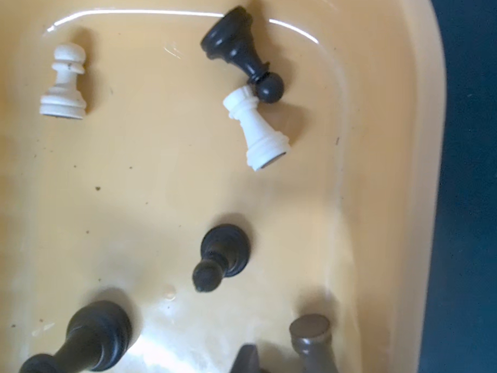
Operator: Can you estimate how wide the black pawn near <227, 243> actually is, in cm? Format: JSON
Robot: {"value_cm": 1.8}
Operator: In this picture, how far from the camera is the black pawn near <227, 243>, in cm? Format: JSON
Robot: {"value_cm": 14.1}
